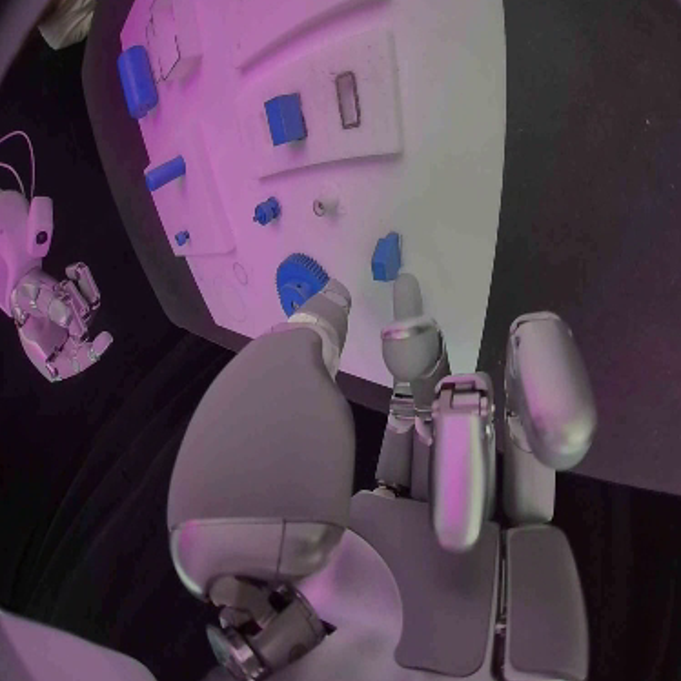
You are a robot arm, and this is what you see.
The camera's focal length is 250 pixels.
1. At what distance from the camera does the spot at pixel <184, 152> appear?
About 0.184 meters
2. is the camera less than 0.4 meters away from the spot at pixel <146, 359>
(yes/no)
No
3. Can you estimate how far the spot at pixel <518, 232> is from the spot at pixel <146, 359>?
About 1.167 meters
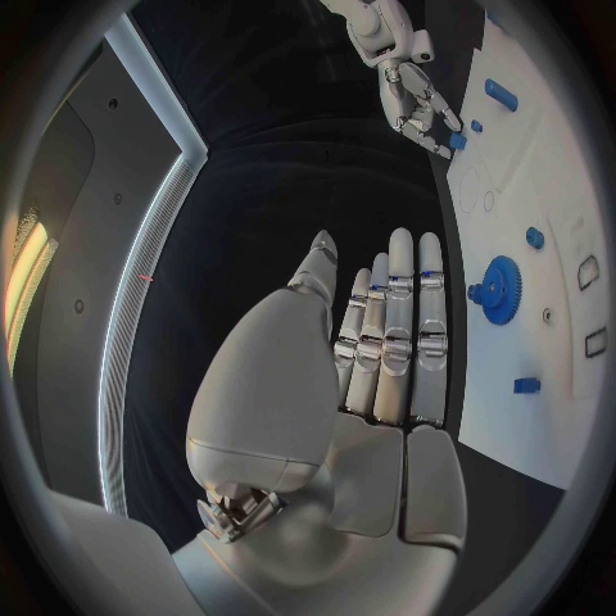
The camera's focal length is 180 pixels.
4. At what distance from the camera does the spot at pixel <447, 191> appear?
About 0.254 meters
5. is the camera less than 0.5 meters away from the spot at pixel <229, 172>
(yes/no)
No
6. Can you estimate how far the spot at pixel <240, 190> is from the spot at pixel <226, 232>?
About 0.255 meters
